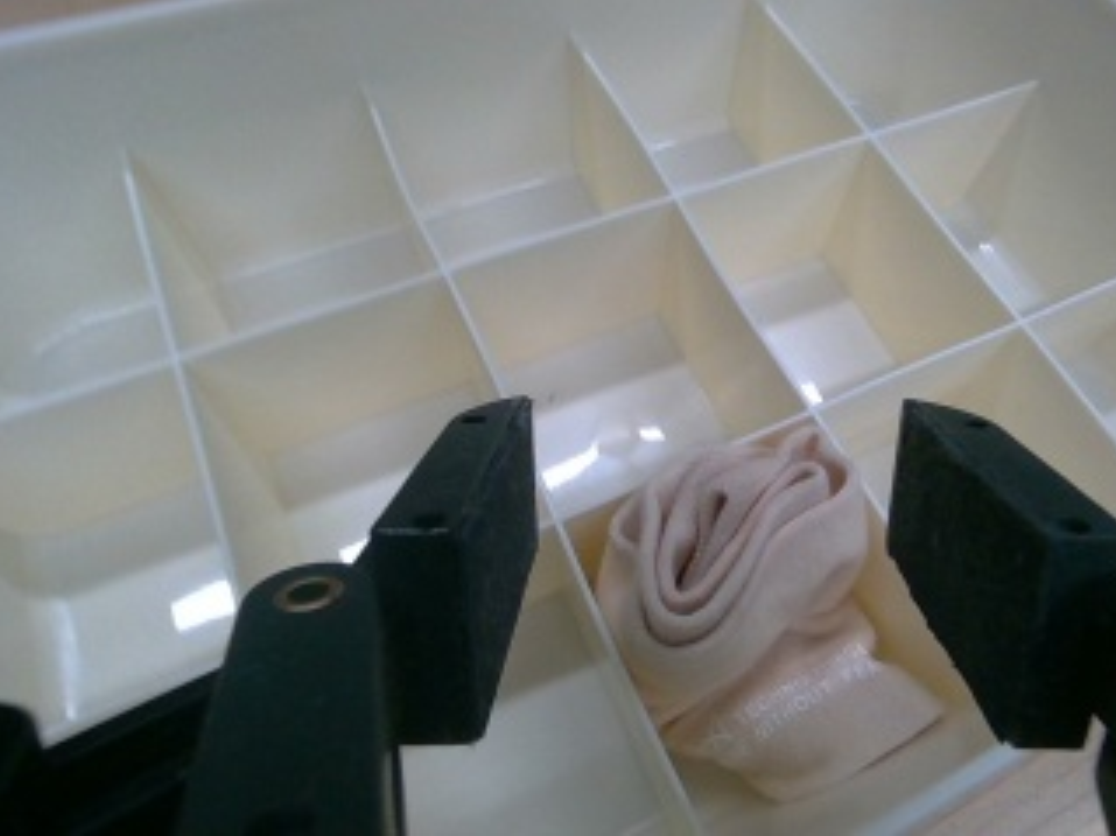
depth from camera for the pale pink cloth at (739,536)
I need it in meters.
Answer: Close to 0.132 meters.
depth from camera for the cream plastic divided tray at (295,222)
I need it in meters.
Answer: Close to 0.213 meters.
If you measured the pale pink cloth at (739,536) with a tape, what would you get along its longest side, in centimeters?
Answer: Roughly 6.9 centimeters.
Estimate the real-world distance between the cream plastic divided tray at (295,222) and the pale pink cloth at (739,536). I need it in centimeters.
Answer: My estimate is 15.9 centimeters.
